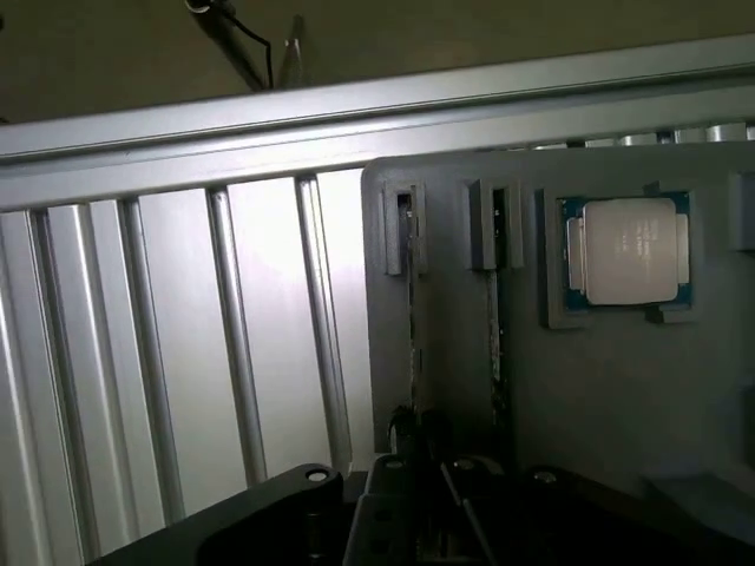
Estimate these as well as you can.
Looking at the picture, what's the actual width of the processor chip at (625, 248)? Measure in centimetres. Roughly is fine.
Approximately 5 centimetres.
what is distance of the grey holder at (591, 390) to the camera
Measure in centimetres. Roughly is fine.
Approximately 20 centimetres.
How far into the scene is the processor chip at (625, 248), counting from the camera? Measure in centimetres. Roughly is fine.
Approximately 18 centimetres.
